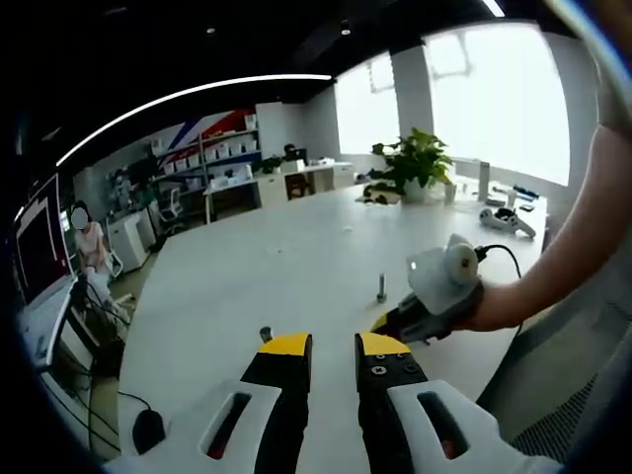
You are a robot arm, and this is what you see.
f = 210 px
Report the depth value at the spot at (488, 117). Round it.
about 5 ft
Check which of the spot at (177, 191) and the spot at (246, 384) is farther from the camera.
the spot at (177, 191)
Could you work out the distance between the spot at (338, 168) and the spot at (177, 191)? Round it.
about 11 ft
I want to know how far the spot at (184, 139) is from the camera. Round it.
about 13 ft
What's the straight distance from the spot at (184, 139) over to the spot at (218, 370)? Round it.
about 20 ft
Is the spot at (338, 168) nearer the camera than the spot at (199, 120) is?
yes
